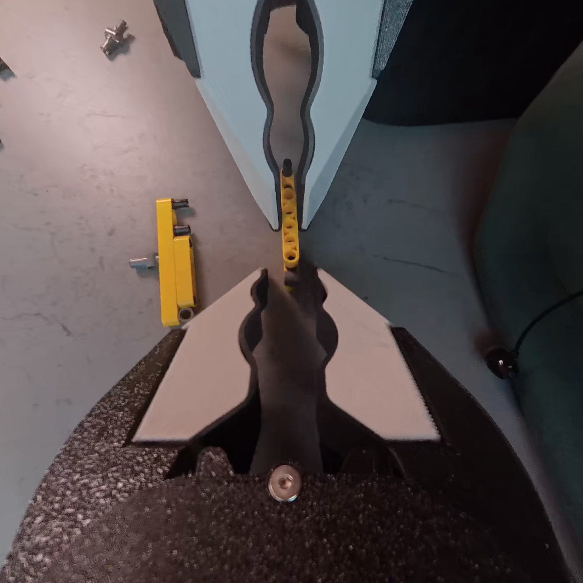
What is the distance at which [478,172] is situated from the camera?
0.587 feet

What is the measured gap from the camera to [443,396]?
72 mm

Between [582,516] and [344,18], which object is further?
[582,516]

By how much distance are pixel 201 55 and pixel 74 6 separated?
19.0 cm

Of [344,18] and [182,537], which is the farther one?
[344,18]

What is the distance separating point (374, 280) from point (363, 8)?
0.108 meters

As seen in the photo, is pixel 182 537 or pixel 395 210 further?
pixel 395 210

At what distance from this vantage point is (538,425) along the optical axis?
0.136 m

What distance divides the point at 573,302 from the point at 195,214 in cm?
18.7

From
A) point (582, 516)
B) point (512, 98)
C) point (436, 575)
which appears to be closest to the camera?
point (436, 575)

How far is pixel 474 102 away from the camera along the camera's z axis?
178mm

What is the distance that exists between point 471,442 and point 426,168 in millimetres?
165

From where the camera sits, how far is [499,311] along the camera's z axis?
5.97 inches

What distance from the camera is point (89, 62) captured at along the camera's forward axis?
189mm

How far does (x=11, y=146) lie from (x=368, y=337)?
0.745 feet

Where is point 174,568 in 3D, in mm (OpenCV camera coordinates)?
(-17, 41, 41)

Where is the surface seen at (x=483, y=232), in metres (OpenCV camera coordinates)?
(0.105, -0.032, 0.158)

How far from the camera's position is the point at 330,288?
117 millimetres

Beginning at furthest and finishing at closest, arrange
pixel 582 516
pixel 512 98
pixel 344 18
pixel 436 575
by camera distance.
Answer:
pixel 512 98 > pixel 582 516 > pixel 344 18 > pixel 436 575

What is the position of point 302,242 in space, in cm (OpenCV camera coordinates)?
(0.6, -2.7, 16.3)

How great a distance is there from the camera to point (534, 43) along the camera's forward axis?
0.180 metres

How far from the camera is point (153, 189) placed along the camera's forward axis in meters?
0.168

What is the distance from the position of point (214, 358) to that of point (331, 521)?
51 millimetres
